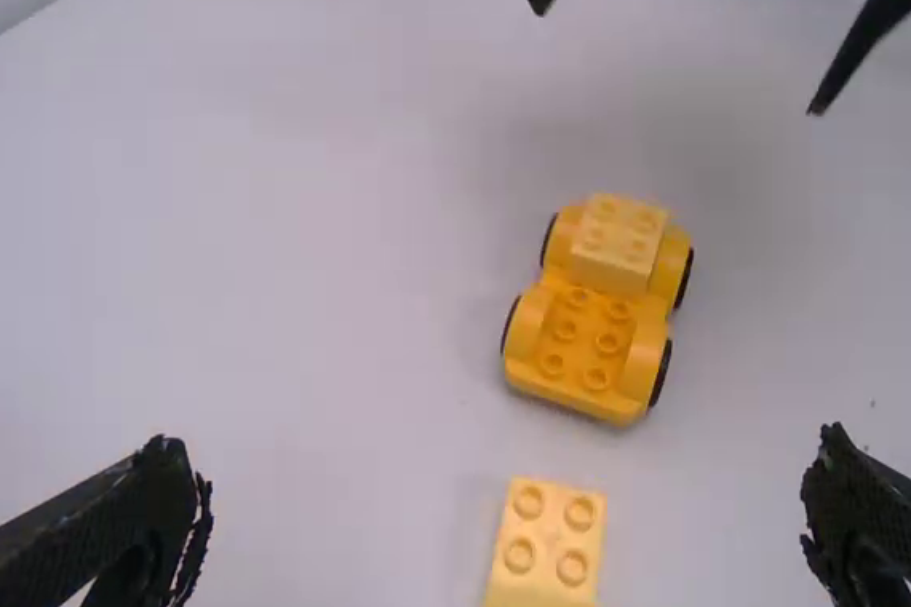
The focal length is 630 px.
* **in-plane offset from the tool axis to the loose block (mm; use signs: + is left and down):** [-15, +90]
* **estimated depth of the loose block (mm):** 184
